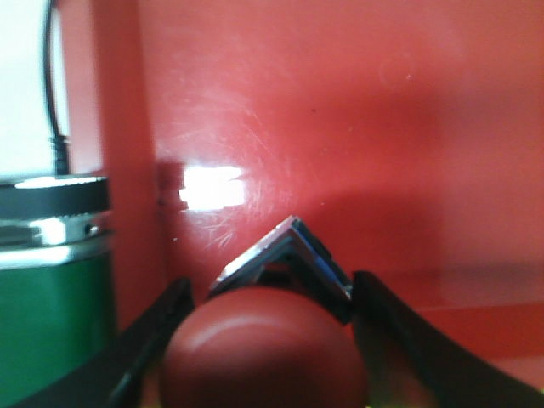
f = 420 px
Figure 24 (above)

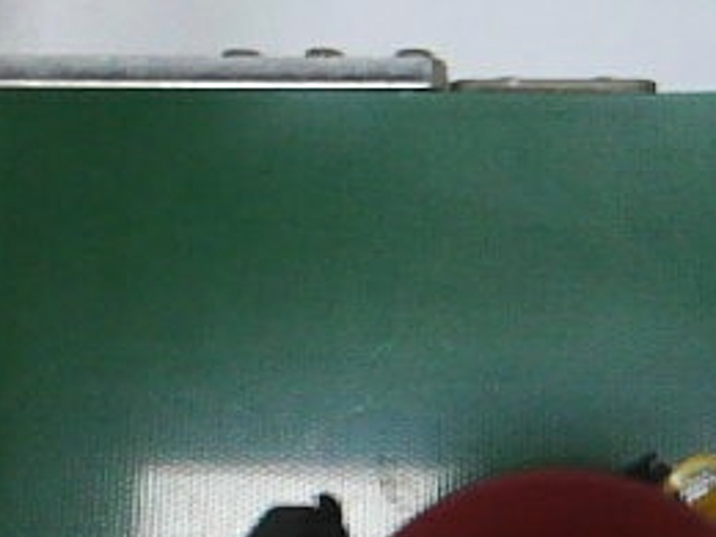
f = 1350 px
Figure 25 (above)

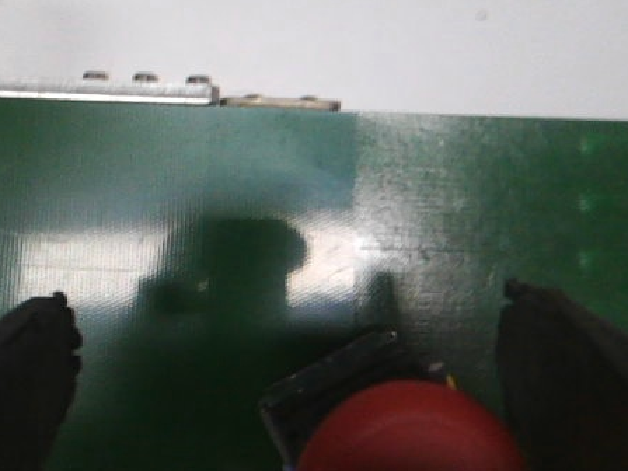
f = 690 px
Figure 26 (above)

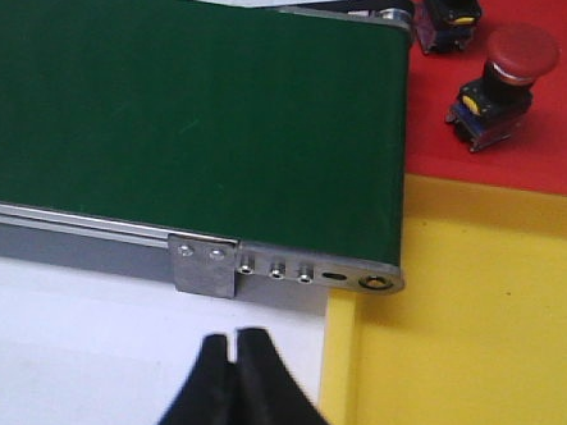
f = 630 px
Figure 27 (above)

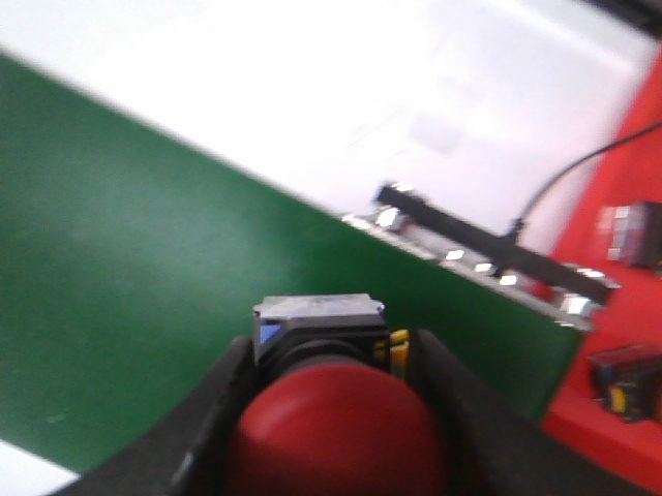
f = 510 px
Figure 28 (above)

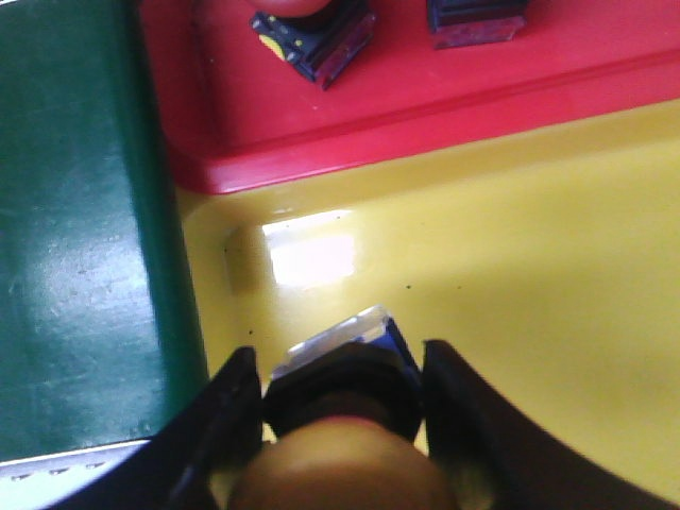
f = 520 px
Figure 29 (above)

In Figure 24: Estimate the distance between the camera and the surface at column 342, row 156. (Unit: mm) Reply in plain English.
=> The scene depth at the surface at column 342, row 156 is 192 millimeters.
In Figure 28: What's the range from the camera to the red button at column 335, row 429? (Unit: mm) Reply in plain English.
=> The image puts the red button at column 335, row 429 at a depth of 77 millimeters.
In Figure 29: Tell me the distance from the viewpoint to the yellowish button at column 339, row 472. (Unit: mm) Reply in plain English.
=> Judging by eye, the yellowish button at column 339, row 472 is 77 millimeters from the camera.
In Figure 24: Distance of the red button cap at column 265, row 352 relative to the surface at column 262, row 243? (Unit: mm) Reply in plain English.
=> The surface at column 262, row 243 and the red button cap at column 265, row 352 sit about 61 millimeters from each other.
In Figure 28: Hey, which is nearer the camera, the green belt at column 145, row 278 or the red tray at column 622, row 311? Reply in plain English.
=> Between the red tray at column 622, row 311 and the green belt at column 145, row 278, the nearer to the camera turns out to be the green belt.
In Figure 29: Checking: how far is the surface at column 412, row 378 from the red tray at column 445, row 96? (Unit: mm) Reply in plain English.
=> A straight line from the surface at column 412, row 378 to the red tray at column 445, row 96 would be 149 millimeters long.
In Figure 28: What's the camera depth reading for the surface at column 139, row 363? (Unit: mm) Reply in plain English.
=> The range from the camera to the surface at column 139, row 363 is 225 millimeters.
